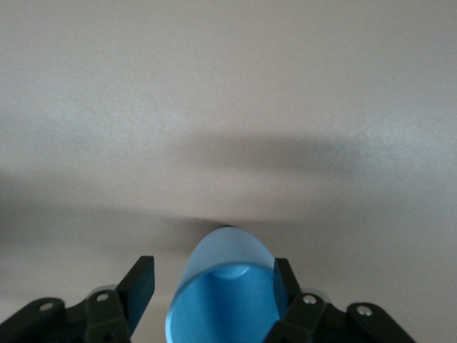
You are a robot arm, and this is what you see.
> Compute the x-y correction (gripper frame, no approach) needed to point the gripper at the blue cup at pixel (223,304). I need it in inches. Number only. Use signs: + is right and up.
0.2, -1.8
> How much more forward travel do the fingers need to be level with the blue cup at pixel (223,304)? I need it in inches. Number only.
2.0
